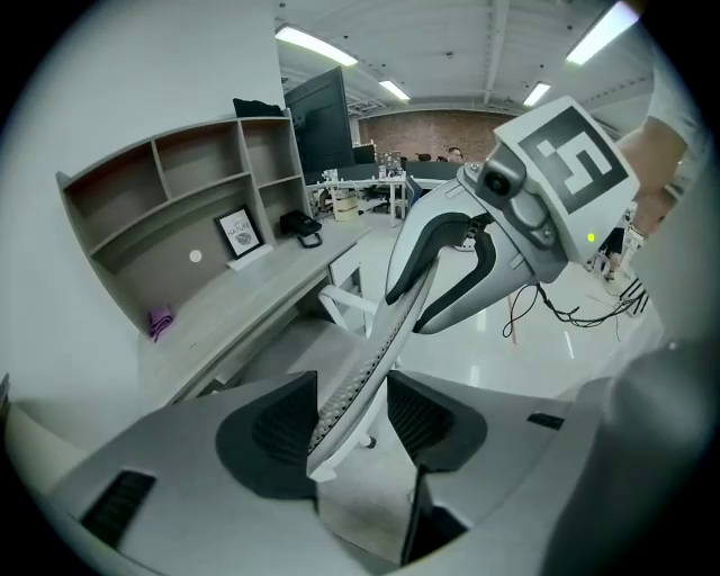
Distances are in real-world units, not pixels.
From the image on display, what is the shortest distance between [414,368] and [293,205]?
1.194 metres

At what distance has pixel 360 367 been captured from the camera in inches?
3.86

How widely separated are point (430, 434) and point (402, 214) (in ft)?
11.409

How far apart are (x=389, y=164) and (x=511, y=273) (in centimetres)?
306.6

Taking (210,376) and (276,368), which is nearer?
(210,376)

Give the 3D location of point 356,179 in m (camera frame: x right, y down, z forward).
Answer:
(-0.057, -1.903, 2.669)

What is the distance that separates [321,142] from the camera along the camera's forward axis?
0.994m

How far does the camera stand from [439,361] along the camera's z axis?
969 millimetres

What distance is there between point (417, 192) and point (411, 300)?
2.376 metres

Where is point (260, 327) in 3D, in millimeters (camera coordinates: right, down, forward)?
(-284, 115, 442)

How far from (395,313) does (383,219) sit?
3.386 meters

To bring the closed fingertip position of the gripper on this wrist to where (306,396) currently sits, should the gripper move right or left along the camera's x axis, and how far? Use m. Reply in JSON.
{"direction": "left", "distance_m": 0.034}

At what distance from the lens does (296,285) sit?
49.5cm

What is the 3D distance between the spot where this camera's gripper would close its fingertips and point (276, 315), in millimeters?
455

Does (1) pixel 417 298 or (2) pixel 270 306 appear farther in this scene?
(2) pixel 270 306

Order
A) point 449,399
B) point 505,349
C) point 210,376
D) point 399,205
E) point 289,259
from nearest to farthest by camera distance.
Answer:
point 449,399 → point 210,376 → point 289,259 → point 505,349 → point 399,205

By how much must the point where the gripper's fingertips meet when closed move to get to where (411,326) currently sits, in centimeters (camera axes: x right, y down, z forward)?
(2.8, -2.6, 0.5)

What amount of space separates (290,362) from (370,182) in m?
2.786

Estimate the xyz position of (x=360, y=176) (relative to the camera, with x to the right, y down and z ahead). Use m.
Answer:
(0.021, -1.916, 2.588)

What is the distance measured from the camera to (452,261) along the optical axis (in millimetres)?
1862

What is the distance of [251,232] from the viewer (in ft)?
2.280

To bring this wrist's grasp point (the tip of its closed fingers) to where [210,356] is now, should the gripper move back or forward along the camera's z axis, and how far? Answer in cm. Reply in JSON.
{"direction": "forward", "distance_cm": 20.1}

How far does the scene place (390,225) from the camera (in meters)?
2.877

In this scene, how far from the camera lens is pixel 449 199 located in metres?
0.107

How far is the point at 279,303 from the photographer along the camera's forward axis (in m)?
0.449

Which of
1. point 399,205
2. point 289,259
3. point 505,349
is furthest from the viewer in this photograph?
point 399,205

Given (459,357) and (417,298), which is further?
(459,357)
